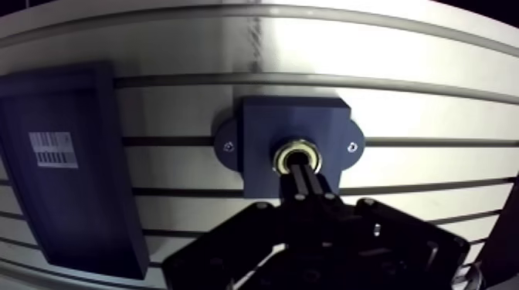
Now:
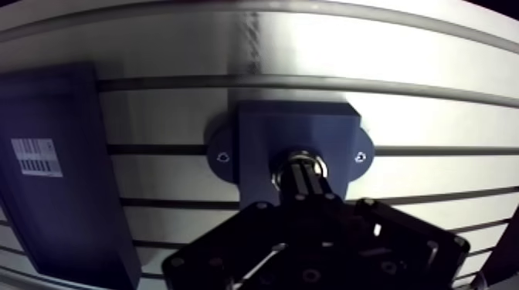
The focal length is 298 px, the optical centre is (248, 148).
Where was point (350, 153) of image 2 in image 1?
[342, 143]
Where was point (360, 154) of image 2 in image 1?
[352, 144]
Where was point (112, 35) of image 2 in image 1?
[129, 37]
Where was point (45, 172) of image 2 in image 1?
[61, 164]
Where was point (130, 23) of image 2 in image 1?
[146, 26]
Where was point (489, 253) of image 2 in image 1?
[482, 244]
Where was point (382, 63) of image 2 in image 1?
[370, 62]
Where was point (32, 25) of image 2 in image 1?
[53, 26]
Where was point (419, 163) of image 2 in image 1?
[408, 154]
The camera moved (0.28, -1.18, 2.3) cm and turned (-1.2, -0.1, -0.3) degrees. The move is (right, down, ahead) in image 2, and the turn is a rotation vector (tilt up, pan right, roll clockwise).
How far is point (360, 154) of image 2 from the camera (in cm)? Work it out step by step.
Match in image 1: (352, 144)
Lens distortion: too large to triangulate
Depth ~ 20.1 cm
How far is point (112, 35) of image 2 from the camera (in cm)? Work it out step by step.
Match in image 1: (129, 37)
Lens distortion: too large to triangulate
Depth ~ 16.9 cm
